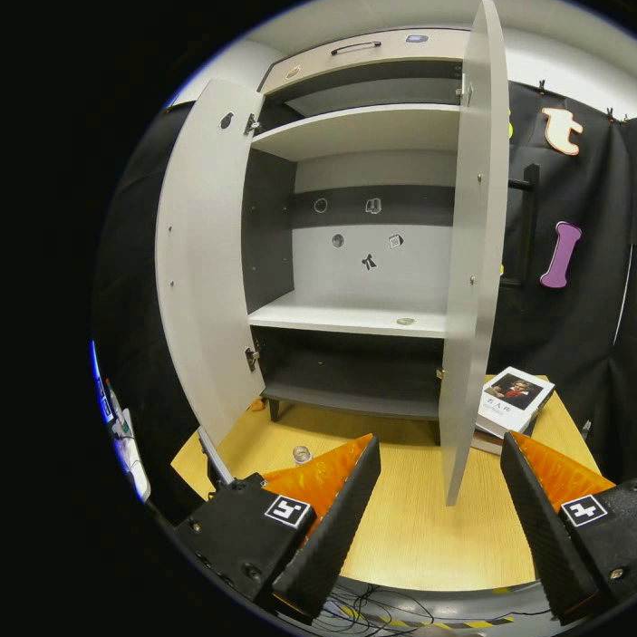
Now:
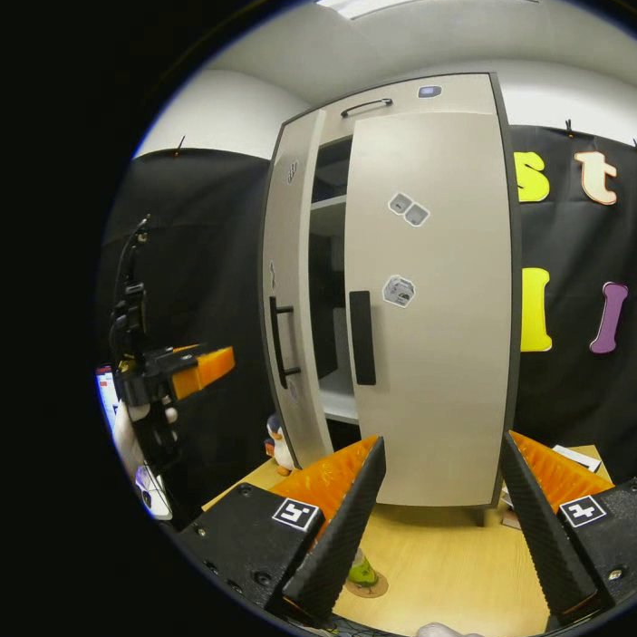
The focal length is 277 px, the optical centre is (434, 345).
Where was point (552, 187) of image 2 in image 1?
[515, 132]
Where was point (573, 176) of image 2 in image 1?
[537, 126]
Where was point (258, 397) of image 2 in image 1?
hidden
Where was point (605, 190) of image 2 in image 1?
[569, 143]
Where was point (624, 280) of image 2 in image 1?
[579, 223]
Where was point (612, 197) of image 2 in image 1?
[574, 149]
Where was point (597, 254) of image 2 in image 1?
[553, 195]
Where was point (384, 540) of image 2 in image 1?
hidden
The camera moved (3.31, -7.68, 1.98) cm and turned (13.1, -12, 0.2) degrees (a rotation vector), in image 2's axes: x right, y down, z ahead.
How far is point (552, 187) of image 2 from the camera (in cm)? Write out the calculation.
Match in image 1: (515, 132)
Lens distortion: too large to triangulate
Depth: about 76.5 cm
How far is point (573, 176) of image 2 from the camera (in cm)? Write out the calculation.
Match in image 1: (537, 126)
Lens distortion: too large to triangulate
Depth: about 72.9 cm
